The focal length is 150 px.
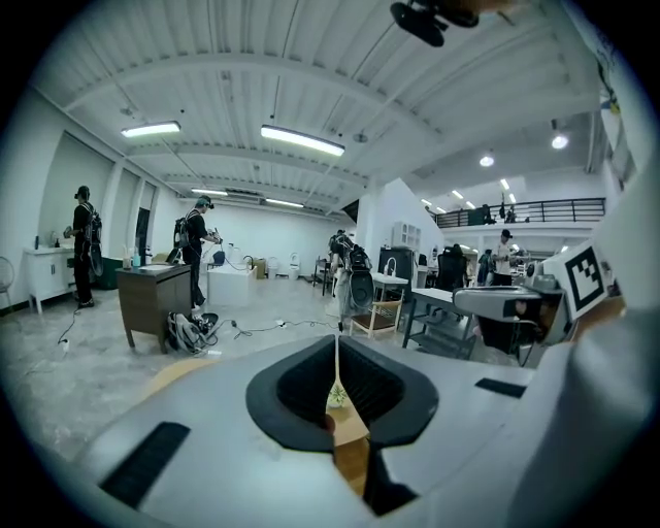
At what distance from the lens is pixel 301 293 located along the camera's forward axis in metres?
3.84

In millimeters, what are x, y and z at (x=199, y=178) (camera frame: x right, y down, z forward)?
(-3730, -2301, 3212)

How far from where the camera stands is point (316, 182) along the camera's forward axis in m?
3.69

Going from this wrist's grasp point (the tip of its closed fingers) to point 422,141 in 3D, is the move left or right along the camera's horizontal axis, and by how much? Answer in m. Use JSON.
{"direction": "right", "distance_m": 1.286}

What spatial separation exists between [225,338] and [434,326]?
2.31 metres

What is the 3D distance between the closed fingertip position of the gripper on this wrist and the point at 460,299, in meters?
0.14

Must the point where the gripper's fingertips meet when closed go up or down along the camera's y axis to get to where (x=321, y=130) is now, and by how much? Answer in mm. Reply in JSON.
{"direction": "up", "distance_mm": 2016}

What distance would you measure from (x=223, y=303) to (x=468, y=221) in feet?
26.80

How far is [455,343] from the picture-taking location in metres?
1.42

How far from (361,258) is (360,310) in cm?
70.0

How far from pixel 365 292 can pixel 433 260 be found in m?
4.25

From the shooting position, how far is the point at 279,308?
2.63m

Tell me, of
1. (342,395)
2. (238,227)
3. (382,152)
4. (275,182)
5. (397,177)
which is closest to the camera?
(342,395)

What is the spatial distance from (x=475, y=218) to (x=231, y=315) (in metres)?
8.10

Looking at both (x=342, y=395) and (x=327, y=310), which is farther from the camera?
(x=327, y=310)

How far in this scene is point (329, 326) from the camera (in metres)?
2.21

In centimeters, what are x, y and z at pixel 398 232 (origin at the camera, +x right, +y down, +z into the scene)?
(177.4, -80.0, 405.4)

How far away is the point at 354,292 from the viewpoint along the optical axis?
1940 millimetres

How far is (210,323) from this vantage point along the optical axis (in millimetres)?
1468

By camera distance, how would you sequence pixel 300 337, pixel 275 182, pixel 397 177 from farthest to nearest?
pixel 275 182
pixel 397 177
pixel 300 337

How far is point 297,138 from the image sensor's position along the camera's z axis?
1.70 meters

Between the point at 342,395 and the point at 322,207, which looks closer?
the point at 342,395

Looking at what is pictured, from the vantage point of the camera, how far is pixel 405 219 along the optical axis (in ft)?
13.94

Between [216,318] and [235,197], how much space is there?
4367 millimetres

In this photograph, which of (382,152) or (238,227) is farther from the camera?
(238,227)

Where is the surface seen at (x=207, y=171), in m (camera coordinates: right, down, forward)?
(-3.286, -2.349, 3.055)

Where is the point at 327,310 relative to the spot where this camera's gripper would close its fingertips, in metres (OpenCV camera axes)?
(-0.125, 0.836, 2.610)
